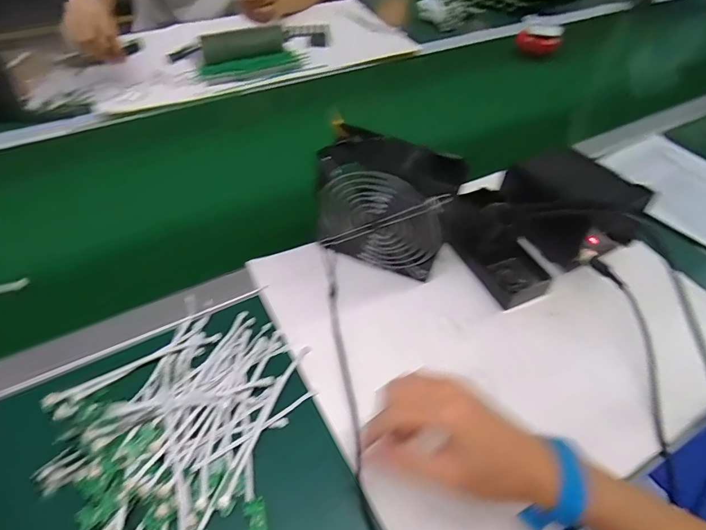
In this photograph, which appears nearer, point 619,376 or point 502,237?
point 619,376

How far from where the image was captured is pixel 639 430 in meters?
0.41

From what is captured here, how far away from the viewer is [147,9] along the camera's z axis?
1.10 metres

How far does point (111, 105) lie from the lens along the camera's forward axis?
27.79 inches

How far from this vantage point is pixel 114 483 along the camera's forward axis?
1.108ft

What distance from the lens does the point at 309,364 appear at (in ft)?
1.42

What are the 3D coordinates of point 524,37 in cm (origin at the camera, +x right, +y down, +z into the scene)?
(36.7, -48.8, 90.3)

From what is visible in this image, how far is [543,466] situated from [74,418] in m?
0.39

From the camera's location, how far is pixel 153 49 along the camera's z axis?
2.733ft

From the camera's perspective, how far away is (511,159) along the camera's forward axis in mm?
1799

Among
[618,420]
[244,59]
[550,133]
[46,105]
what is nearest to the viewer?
[618,420]

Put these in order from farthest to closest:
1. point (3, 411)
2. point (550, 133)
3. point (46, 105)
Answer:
1. point (550, 133)
2. point (46, 105)
3. point (3, 411)

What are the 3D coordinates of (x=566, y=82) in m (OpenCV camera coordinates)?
(0.722, -0.617, 1.425)

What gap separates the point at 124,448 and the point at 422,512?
0.25m

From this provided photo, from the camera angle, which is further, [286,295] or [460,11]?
[460,11]

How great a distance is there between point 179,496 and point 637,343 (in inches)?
18.13

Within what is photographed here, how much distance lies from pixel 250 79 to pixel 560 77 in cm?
114.9

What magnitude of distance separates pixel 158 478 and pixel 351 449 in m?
0.16

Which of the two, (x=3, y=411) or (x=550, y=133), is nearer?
(x=3, y=411)

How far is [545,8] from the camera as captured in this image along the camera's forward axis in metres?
1.02

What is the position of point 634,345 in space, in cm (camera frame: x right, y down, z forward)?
(29.5, 8.4, 44.2)

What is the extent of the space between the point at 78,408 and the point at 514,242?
495 millimetres

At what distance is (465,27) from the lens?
1043 mm
